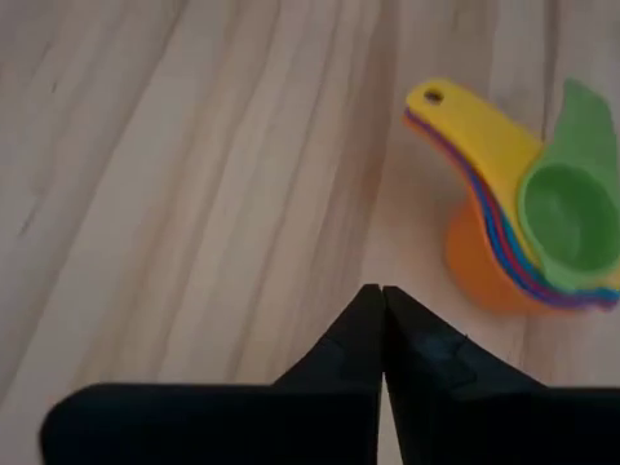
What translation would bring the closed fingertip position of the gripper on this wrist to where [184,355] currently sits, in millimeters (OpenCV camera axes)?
(-81, 39, 98)

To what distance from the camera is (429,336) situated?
75mm

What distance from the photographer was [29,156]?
219 millimetres

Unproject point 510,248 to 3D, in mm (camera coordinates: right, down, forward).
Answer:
(97, 8, 193)

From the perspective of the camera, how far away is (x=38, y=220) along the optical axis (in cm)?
21.1

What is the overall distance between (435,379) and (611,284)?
18.0 centimetres

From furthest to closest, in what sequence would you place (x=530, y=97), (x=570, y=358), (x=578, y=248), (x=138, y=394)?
(x=530, y=97)
(x=570, y=358)
(x=578, y=248)
(x=138, y=394)

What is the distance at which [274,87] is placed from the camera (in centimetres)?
25.6

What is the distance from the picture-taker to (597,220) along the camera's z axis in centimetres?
19.6

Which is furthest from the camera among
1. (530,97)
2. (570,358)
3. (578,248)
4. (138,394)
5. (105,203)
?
(530,97)

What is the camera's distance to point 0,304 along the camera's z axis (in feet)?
0.65

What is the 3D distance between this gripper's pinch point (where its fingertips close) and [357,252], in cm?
12.9

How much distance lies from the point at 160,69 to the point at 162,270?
116 mm

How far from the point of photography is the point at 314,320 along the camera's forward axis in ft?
0.73

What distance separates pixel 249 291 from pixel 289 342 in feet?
0.11

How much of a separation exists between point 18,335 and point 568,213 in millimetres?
263

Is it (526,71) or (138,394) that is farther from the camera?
(526,71)

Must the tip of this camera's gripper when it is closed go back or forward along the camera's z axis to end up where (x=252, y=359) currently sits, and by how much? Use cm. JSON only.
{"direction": "forward", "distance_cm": 10.3}

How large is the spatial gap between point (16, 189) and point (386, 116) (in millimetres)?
204

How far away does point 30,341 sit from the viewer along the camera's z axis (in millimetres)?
197

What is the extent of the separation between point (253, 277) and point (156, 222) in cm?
5.6

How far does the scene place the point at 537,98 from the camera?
0.968 feet

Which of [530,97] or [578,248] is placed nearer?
[578,248]

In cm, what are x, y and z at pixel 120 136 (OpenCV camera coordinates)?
(-9.9, -5.1, 23.0)

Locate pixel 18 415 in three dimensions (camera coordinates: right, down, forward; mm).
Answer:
(-123, 78, 188)

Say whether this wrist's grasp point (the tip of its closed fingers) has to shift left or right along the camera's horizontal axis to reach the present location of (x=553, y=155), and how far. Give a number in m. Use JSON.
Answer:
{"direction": "right", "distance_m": 0.099}

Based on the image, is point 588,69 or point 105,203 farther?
point 588,69
